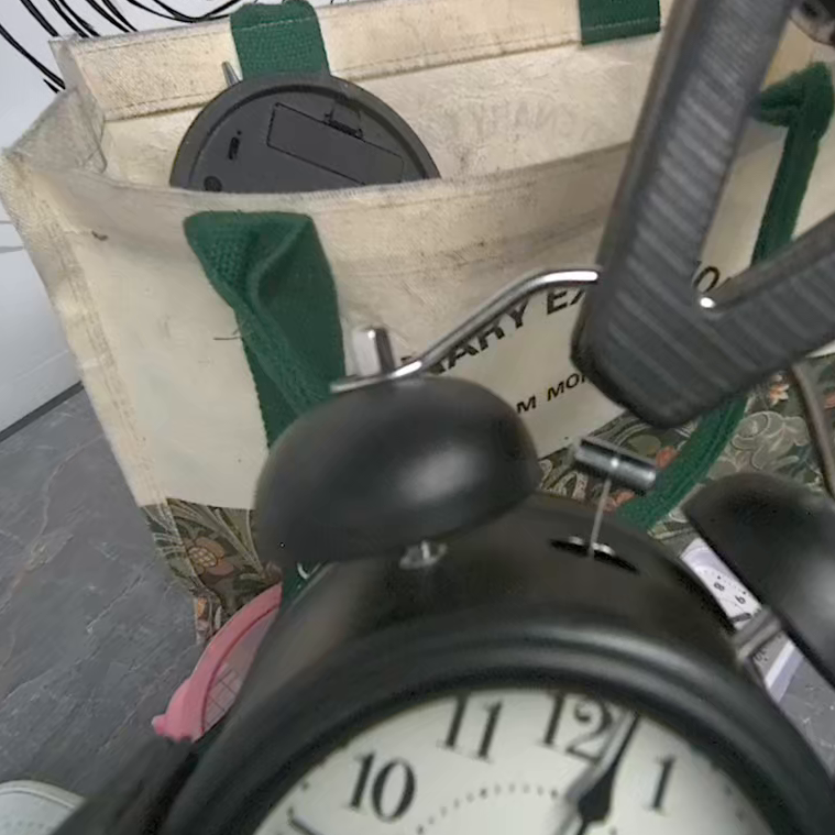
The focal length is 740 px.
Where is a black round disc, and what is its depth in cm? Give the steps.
Location: (293, 131)
Edge pixels: (184, 138), (411, 128)
Span in pixels = sqrt((411 - 184)^2 + (138 - 128)^2) = 227 px
Physical span: about 9.2 cm
Distance = focal length * physical span / span in pixels = 740 * 9.2 / 227 = 30.0 cm
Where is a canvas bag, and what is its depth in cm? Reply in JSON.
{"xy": [519, 99], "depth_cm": 37.3}
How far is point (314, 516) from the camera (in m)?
0.083
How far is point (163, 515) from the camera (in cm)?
31.4
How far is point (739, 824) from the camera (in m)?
0.073
